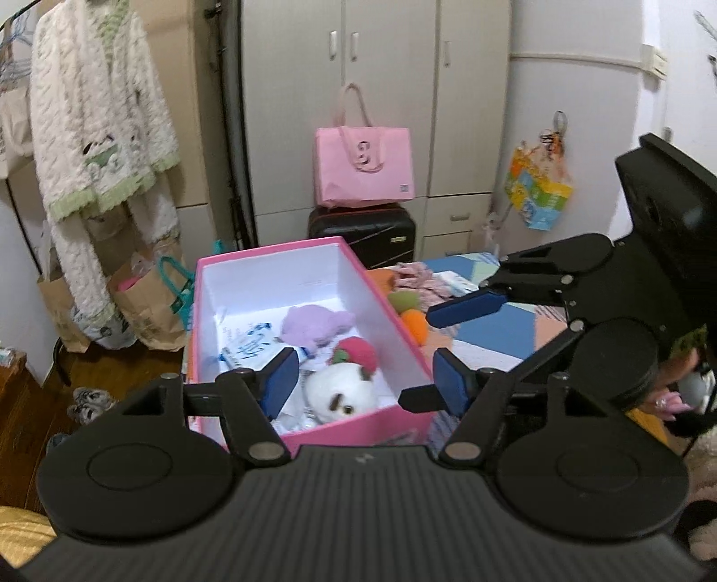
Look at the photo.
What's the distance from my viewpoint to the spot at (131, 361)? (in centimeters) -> The camera is 114.0 cm from the spot at (131, 361).
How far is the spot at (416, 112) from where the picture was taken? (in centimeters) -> Depth: 111.8 cm.
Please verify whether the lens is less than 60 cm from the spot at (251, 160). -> No
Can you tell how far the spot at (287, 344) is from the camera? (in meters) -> I'd estimate 0.393 m.
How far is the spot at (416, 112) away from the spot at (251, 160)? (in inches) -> Roughly 24.3 in.
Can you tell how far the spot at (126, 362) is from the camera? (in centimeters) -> Around 113.0 cm.
